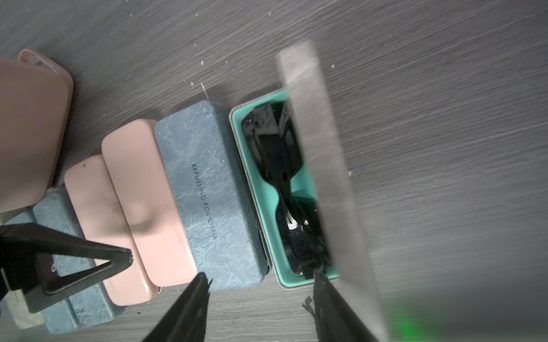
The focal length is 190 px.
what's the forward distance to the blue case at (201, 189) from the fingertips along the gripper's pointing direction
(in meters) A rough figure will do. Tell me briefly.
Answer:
Something like 0.08 m.
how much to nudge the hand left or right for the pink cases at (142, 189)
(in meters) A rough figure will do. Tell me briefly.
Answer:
Around 0.13 m to the left.
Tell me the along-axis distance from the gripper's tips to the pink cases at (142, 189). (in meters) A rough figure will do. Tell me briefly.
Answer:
0.10 m along the approach axis.
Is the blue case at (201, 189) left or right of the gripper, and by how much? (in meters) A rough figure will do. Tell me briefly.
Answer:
Approximately 0.06 m to the left.
